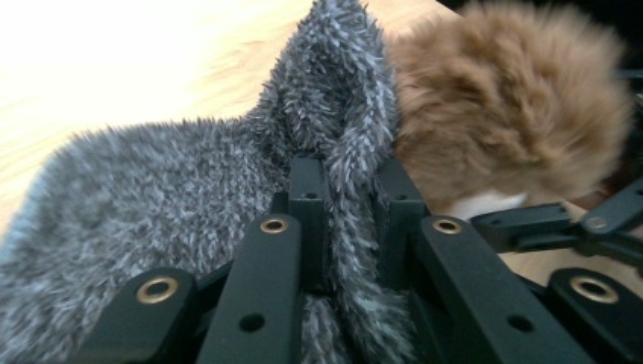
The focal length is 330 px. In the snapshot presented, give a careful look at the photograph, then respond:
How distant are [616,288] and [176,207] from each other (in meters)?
0.15

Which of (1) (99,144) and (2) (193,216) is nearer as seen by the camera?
(2) (193,216)

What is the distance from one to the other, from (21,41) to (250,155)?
10.34 inches

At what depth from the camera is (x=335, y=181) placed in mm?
95

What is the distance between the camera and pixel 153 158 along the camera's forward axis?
170 millimetres

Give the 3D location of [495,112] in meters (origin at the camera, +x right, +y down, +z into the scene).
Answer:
(0.062, -0.025, 0.117)

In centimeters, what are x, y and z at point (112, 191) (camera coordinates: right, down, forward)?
(-10.0, 0.5, 15.7)

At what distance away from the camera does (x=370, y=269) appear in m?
0.09

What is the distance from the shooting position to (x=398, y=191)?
0.281ft

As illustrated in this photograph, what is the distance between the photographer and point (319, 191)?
8.7 centimetres

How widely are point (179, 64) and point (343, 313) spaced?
0.903 feet

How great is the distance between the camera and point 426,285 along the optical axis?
76mm

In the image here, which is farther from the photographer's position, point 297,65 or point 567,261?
point 567,261

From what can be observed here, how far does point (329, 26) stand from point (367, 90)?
0.03 metres

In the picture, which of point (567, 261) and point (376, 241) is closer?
point (376, 241)

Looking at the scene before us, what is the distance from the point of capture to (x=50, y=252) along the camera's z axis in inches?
5.14

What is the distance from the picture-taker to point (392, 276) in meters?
0.09

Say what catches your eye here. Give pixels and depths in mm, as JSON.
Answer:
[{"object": "grey fuzzy garment", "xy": [150, 197], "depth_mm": 156}]
